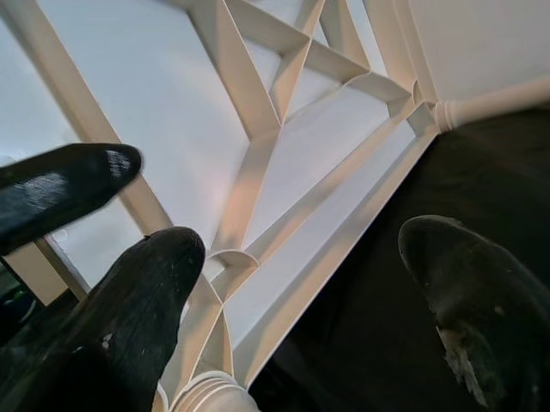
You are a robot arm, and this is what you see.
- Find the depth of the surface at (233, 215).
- 0.240 m
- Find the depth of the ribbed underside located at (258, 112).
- 0.264 m
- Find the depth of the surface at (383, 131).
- 0.419 m
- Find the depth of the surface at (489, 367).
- 0.066 m
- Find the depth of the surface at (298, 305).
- 0.259 m
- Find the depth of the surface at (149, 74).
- 0.223 m
